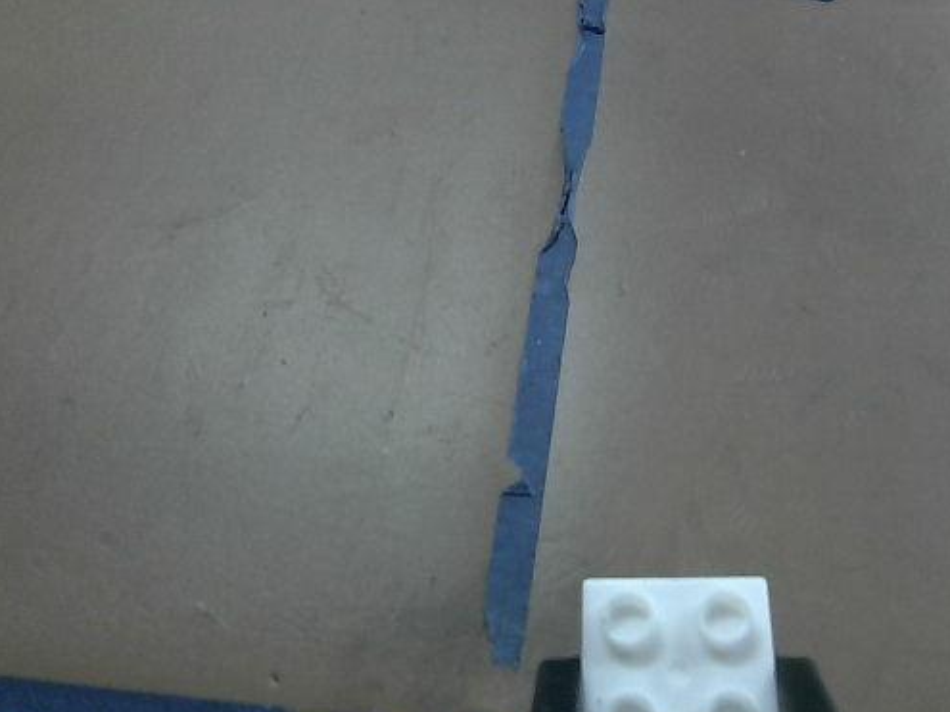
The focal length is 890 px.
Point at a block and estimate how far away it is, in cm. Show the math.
Location: (676, 649)
Endpoints: (582, 684), (774, 684)
Apparent span = 774 − 582 = 192 px
Actual span ≈ 3.1 cm
Depth = focal length × actual span / apparent span = 890 × 3.1 / 192 = 14.4 cm
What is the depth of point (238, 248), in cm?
24.1
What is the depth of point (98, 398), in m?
0.219
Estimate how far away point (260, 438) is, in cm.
21.5
